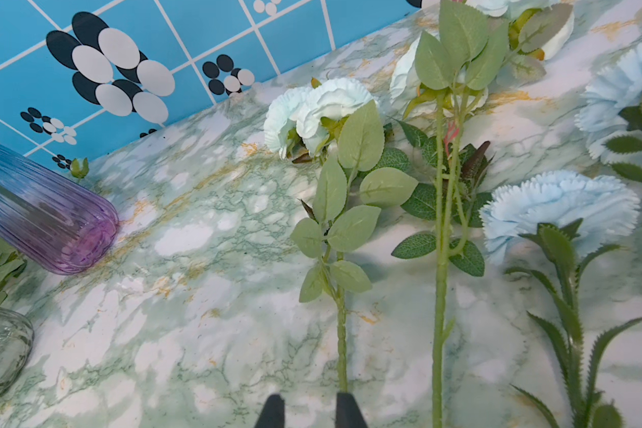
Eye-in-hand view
- Suppose the purple vase and the blue bloom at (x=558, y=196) traded spots. Would the purple vase then be farther from the camera than the blue bloom?
A. no
B. yes
- A. no
- If this photo were converted to a disparity image with closer points shown lighter, which would be darker, the purple vase or the blue bloom?
A. the purple vase
B. the blue bloom
- A. the purple vase
- In image pixels, stepping by dx = x of the purple vase minus x of the blue bloom moves you which way, right or left?
A. left
B. right
- A. left
- Sweeping a vertical line from the image's left edge toward its right, would it reach the purple vase before the blue bloom?
A. no
B. yes
- B. yes
